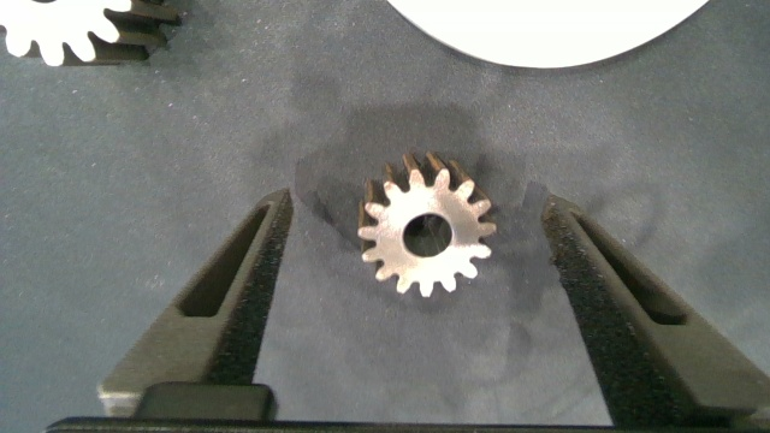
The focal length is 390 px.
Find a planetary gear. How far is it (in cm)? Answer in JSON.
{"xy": [426, 206], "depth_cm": 11.0}
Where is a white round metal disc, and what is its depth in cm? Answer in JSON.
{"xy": [533, 34], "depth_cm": 11.4}
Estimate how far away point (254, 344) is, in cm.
8.8
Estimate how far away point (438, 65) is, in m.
0.123
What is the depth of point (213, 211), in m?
0.138
